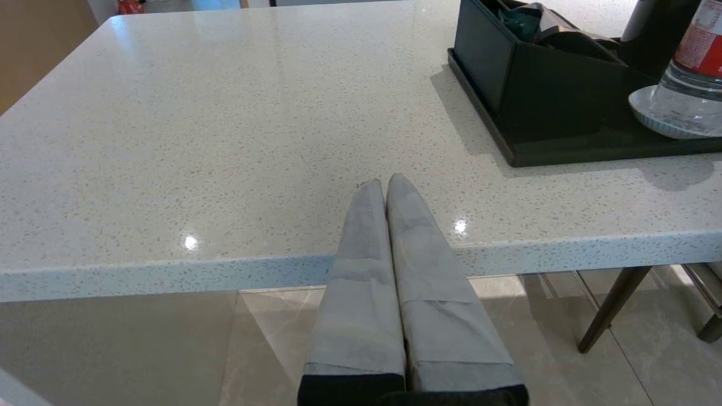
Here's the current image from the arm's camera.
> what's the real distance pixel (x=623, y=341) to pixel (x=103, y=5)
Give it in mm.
approximately 3310 mm
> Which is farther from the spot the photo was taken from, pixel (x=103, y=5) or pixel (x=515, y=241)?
pixel (x=103, y=5)
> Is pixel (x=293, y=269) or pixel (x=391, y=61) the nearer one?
pixel (x=293, y=269)
